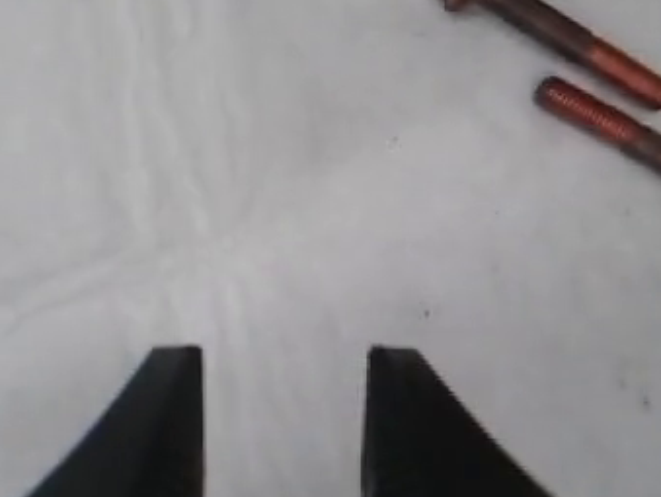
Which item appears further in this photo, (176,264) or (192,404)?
(176,264)

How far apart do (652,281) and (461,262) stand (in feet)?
0.19

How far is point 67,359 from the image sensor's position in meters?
0.24

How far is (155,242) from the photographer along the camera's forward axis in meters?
0.24

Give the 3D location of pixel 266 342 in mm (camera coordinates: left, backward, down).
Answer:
(17, -252, 24)

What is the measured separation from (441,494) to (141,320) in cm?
16.8

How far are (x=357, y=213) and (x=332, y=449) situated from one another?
0.202ft

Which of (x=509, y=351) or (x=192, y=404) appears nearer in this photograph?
(x=192, y=404)

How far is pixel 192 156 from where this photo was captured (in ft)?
0.80

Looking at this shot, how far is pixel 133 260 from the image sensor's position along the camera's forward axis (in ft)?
0.79

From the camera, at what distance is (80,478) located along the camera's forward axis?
86 mm

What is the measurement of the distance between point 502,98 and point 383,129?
0.117 feet

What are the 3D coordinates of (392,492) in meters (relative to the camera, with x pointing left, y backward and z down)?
(-0.006, -0.102, 0.025)

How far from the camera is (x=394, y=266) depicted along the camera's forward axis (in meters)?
0.26

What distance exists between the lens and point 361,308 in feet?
0.85

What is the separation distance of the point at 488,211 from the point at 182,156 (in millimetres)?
85

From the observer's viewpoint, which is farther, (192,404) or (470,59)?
(470,59)

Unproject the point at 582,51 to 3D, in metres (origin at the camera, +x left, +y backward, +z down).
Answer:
(-0.068, -0.261, -0.053)

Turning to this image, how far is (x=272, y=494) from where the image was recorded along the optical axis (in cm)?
25.4

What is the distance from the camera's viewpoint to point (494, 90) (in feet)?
0.88

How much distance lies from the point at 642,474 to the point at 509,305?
6.1 centimetres
